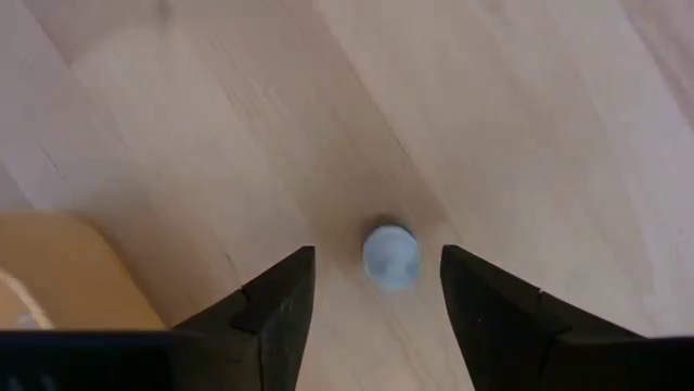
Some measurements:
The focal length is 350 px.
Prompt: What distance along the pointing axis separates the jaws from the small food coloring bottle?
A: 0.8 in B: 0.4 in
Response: B

